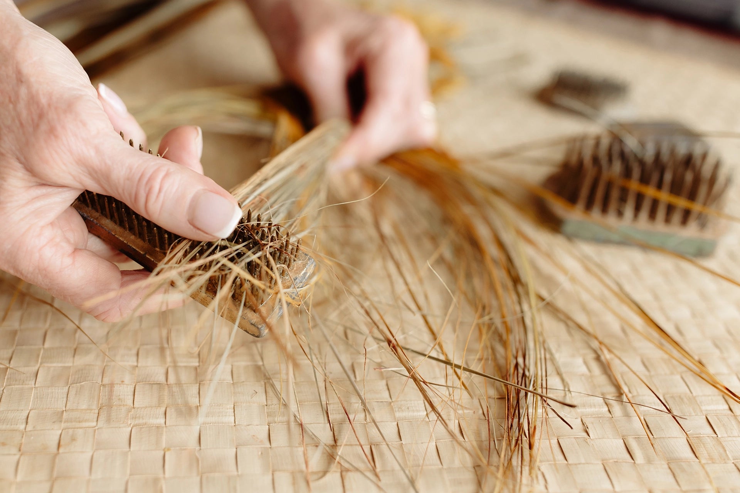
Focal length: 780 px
<question>Find the depth of the wooden comb near column 233, row 247. (Unit: metres) Reply in plain English.</question>
<answer>Looking through the camera, the wooden comb near column 233, row 247 is about 0.297 m away.</answer>
